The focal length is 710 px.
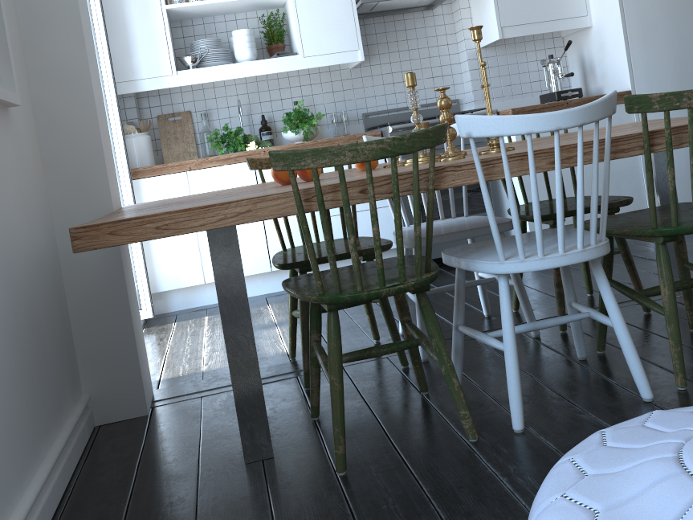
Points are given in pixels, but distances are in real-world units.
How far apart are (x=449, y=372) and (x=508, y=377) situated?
16 centimetres

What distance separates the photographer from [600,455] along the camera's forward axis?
96cm

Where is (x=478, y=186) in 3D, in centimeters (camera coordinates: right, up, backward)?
(81, 45, -431)

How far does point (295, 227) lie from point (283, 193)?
2513 millimetres

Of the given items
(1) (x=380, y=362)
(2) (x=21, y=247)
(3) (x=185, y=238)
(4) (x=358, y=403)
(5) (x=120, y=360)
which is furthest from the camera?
(3) (x=185, y=238)

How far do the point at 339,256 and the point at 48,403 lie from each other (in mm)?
1011

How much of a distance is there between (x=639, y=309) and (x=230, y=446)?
5.47ft

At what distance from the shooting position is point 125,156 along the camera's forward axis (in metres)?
3.80

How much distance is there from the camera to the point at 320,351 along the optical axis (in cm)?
206

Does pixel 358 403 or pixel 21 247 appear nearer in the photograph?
pixel 21 247

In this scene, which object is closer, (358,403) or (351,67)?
(358,403)

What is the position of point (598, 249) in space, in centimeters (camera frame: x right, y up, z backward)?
(67, 3, -191)

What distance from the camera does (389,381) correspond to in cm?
247

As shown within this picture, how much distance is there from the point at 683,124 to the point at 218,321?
258cm

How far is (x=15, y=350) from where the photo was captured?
1804 millimetres

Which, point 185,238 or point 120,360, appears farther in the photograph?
point 185,238

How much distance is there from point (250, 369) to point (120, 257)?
756 millimetres

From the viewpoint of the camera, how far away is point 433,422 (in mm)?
2070

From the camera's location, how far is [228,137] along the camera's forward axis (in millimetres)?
4209

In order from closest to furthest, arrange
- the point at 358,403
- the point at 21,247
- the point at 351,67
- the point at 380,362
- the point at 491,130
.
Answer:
the point at 491,130 < the point at 21,247 < the point at 358,403 < the point at 380,362 < the point at 351,67

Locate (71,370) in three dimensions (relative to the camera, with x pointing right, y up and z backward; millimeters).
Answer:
(-895, -356, -2347)

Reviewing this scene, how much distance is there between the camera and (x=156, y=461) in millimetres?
2110

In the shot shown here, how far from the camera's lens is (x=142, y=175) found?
4072 millimetres
